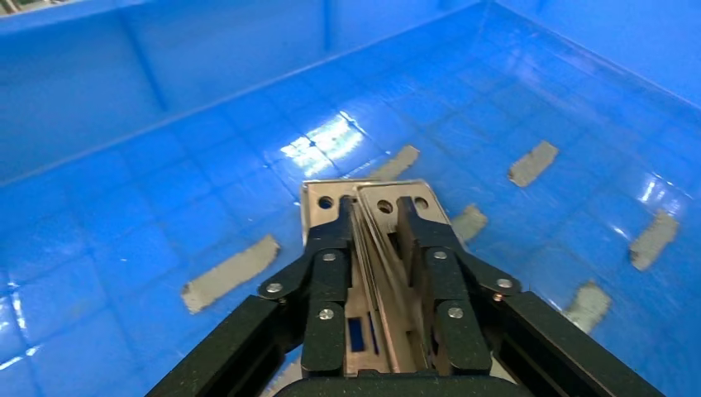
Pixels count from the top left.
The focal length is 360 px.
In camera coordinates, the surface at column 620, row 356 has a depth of 15.2 cm.
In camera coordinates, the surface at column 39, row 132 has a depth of 18.6 cm.
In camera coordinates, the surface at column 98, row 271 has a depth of 16.6 cm.
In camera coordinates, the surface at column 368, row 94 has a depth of 25.0 cm.
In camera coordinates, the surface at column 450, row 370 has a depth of 7.8 cm.
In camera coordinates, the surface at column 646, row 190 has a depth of 20.6 cm.
